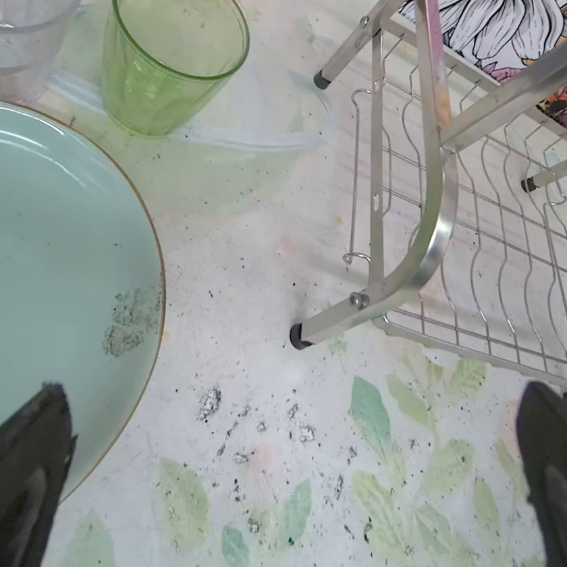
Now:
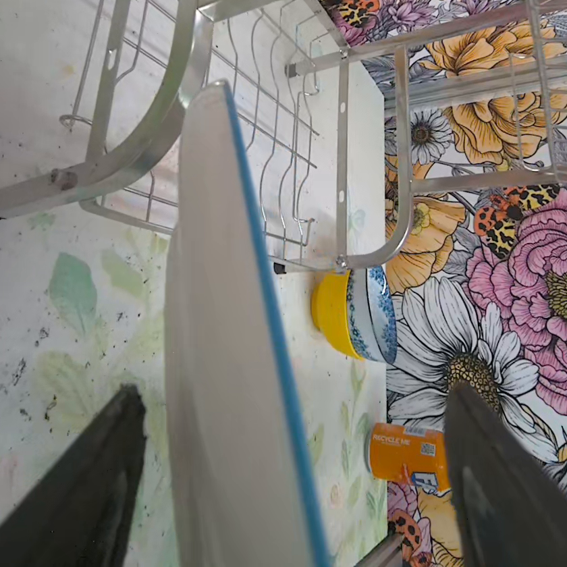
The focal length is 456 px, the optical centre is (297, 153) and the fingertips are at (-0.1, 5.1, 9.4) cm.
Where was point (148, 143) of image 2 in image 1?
[420, 266]
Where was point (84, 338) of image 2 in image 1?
[385, 462]
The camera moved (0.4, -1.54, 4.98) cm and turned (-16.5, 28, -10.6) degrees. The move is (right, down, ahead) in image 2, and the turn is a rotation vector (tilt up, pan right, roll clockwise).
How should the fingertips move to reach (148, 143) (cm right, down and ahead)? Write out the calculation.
In image 1: (420, 266)
Lens distortion: small, but non-square pixels can throw off triangulation
Depth ≈ 18.5 cm
Right of the camera = (x - centre x) · depth / focal length = (148 - 297) · 18.5 / 456 = -6.0 cm
Down from the camera = (y - centre y) · depth / focal length = (143 - 153) · 18.5 / 456 = -0.4 cm
From the fingertips = (right, down, depth) - fingertips = (-6.0, -0.4, 18.5) - (-0.1, 5.1, 9.4) = (-5.9, -5.5, 9.1) cm
Would the fingertips close on that exact spot? no
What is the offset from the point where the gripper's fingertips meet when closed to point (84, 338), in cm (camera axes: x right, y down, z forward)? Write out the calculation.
In image 1: (385, 462)
Lens distortion: small, but non-square pixels can throw off triangulation
Depth ≈ 29.3 cm
Right of the camera ≈ -13.7 cm
Down from the camera ≈ 11.1 cm
From the fingertips = (right, down, depth) - fingertips = (-13.7, 11.1, 29.3) - (-0.1, 5.1, 9.4) = (-13.6, 6.0, 19.9) cm
Would the fingertips close on that exact spot? no
